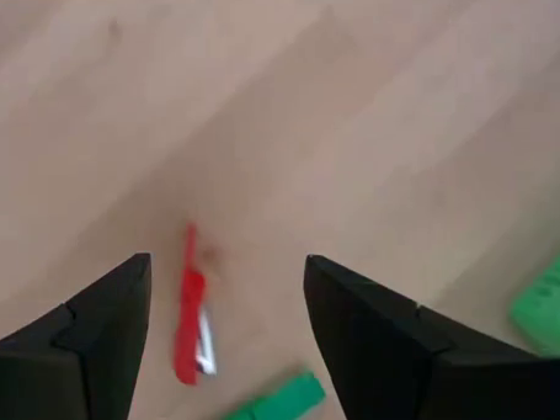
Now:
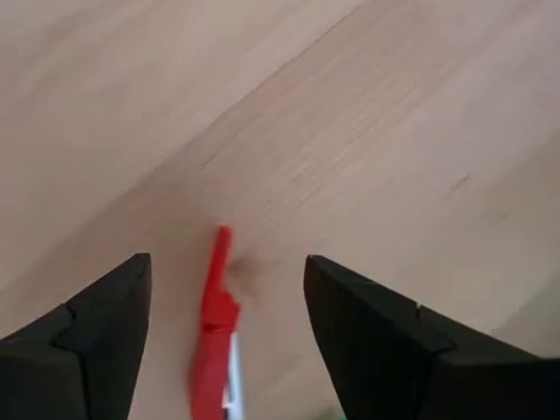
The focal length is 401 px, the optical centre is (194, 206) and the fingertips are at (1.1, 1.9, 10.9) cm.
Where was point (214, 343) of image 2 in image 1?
[186, 310]
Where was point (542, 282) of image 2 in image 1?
[480, 253]
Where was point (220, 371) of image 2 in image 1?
[194, 332]
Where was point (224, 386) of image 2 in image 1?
[197, 343]
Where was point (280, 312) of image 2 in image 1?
[243, 286]
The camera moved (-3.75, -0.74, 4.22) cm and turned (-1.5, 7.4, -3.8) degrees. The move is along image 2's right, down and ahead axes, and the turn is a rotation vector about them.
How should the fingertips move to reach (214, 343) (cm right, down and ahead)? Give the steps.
Match in image 1: (186, 310)
Lens distortion: small
With the camera's turn undone = (186, 310) rotated by (1.5, -7.4, 3.8) degrees = (127, 298)
Parallax in x = 127 − 214 = -87 px
Pixels from centre = 127 − 194 = -67 px
Depth = (focal length × move right − pixels from centre × move ahead) / parallax = (401 × (-3.75) − (-67) × 4.22) / (-87) = (-1503.75 − (-282.74)) / (-87) = -1221.01 / (-87) = 14.0 cm
Right of the camera = (x − centre x) × depth / focal length = (214 − 194) × 14.0 / 401 = 0.7 cm
Down from the camera = (y − centre y) × depth / focal length = (343 − 206) × 14.0 / 401 = 4.8 cm
From the fingertips = (right, down, depth) − fingertips = (0.7, 4.8, 14.0) − (1.1, 1.9, 10.9) = (-0.4, 2.9, 3.1) cm
Is that point where the fingertips would close? no
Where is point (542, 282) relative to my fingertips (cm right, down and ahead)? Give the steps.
Match in image 1: (480, 253)
Lens distortion: small
With the camera's turn undone = (480, 253) rotated by (1.5, -7.4, 3.8) degrees = (404, 255)
Parallax in x = 404 − 542 = -138 px
Pixels from centre = 404 − 194 = 210 px
Depth = (focal length × move right − pixels from centre × move ahead) / parallax = (401 × (-3.75) − 210 × 4.22) / (-138) = (-1503.75 − 886.2) / (-138) = -2389.95 / (-138) = 17.3 cm
Right of the camera ≈ 15.2 cm
Down from the camera ≈ 3.3 cm
From the fingertips = (right, down, depth) − fingertips = (15.2, 3.3, 17.3) − (1.1, 1.9, 10.9) = (14.1, 1.4, 6.4) cm
Is that point where the fingertips would close? no
